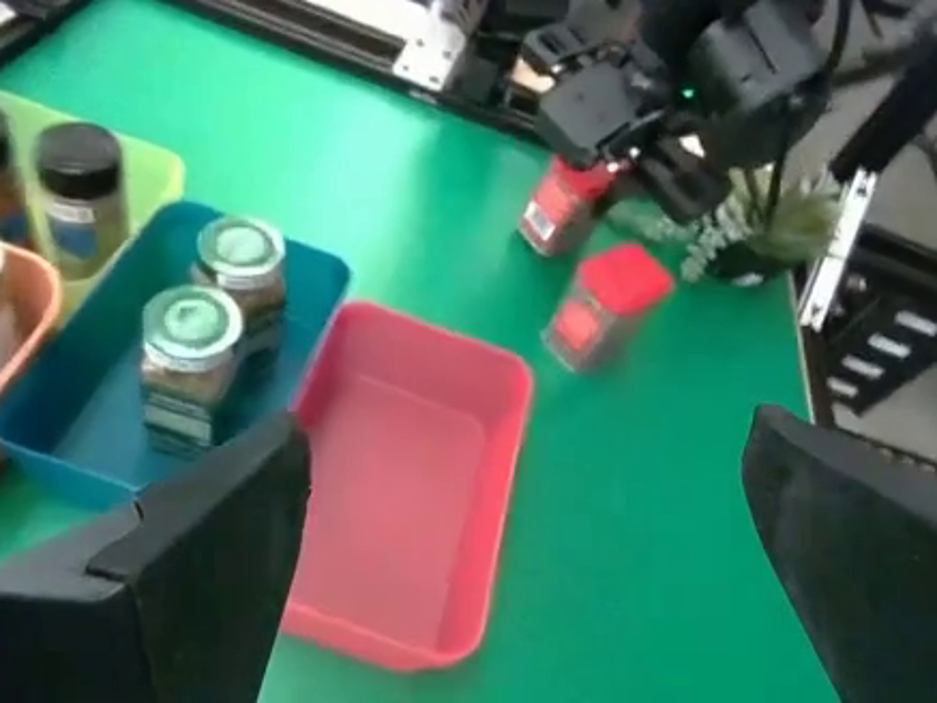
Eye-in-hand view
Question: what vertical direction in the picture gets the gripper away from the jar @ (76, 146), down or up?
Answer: Down

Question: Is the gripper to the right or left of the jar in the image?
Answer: Right

